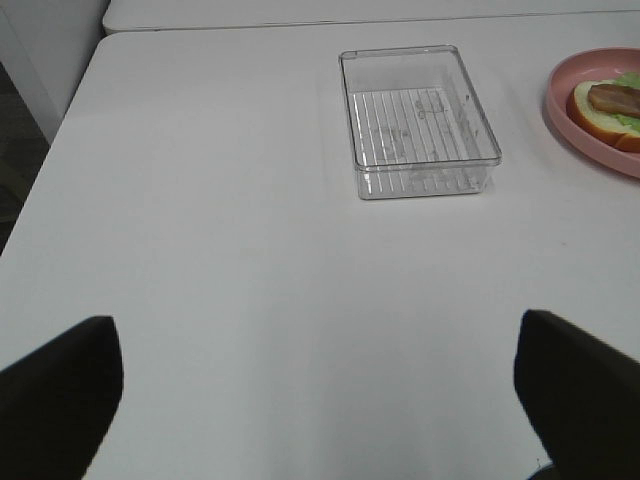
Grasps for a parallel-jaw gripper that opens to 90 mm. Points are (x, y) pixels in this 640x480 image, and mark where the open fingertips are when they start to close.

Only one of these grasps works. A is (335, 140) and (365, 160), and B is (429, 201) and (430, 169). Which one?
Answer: B

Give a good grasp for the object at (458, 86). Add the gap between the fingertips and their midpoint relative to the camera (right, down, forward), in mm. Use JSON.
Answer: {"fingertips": [[337, 133], [360, 132]], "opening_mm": 25, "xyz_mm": [33, -91, 525]}

